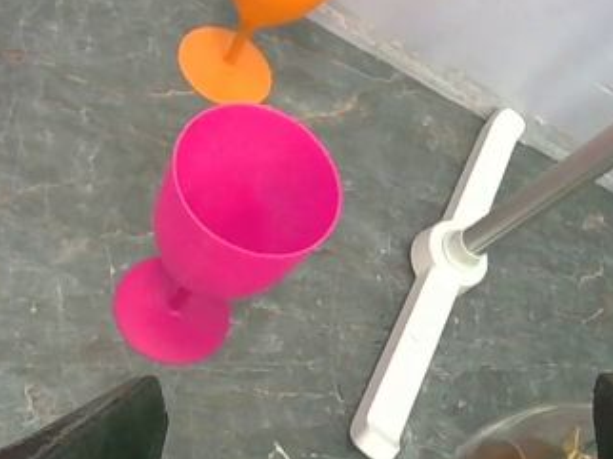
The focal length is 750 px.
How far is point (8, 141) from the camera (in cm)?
46.7
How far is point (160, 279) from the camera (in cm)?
47.8
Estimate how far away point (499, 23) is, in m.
0.63
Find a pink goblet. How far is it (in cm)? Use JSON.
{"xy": [250, 193], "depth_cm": 41.3}
